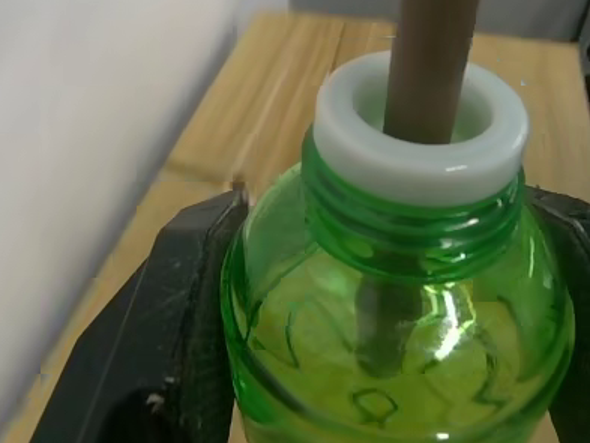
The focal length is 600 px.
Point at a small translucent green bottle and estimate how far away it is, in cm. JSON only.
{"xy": [397, 308], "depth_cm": 6.5}
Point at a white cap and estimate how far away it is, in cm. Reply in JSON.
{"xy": [464, 171], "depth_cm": 5.9}
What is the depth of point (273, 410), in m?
0.07
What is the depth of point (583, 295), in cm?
7.0
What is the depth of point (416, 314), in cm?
6.5
